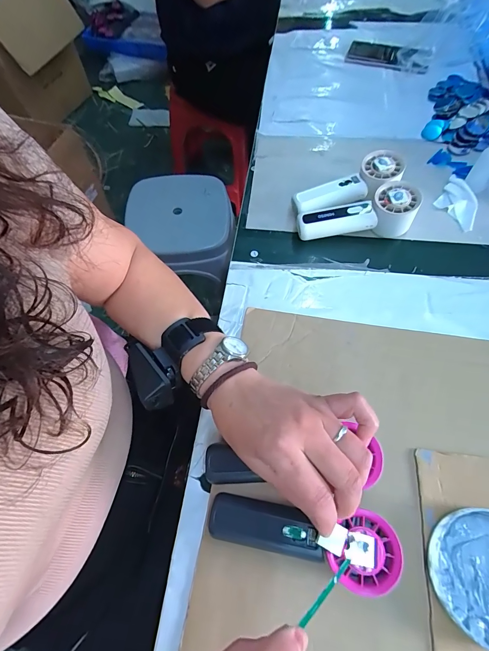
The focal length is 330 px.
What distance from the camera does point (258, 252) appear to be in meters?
0.457

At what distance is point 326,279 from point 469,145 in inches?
14.50

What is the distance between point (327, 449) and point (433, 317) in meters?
0.262

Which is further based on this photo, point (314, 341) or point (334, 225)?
point (334, 225)

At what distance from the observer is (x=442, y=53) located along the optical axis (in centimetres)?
56.6

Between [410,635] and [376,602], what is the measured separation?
0.102 ft

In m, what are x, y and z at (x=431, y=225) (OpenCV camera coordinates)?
(0.271, -0.145, 0.471)

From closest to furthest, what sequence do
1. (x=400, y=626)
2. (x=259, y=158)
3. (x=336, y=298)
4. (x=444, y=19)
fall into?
1. (x=400, y=626)
2. (x=336, y=298)
3. (x=259, y=158)
4. (x=444, y=19)

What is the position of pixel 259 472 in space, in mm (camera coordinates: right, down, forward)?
(13, 121, 267)

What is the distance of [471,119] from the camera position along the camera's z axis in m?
0.549

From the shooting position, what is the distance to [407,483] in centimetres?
32.6

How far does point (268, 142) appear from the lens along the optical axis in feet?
1.837

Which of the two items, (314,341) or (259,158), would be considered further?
(259,158)

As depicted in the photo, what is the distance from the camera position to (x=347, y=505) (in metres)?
0.237

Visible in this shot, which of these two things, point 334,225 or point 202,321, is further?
point 334,225

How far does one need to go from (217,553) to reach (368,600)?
145 mm

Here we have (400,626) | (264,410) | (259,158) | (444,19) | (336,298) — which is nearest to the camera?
(264,410)

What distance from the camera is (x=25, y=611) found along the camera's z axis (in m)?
0.254

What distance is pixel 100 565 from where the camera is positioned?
1.227 ft

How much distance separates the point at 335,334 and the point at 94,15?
2.677 m

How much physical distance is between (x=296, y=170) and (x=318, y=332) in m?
0.286

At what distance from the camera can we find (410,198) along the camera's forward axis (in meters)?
0.420

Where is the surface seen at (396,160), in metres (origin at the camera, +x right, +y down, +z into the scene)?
(0.210, -0.229, 0.450)
